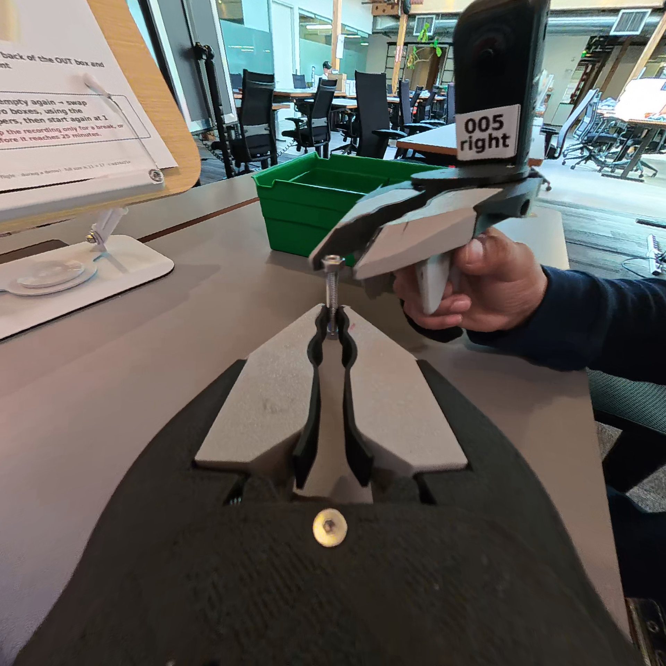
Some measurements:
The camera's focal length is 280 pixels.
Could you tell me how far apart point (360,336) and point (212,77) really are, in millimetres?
952 mm.
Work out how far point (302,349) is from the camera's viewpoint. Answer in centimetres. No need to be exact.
10 cm.
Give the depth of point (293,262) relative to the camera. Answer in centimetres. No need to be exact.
41 cm.
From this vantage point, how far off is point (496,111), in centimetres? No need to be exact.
17 cm.
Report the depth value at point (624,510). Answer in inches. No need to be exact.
12 in.
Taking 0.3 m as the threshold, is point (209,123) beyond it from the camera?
Yep.
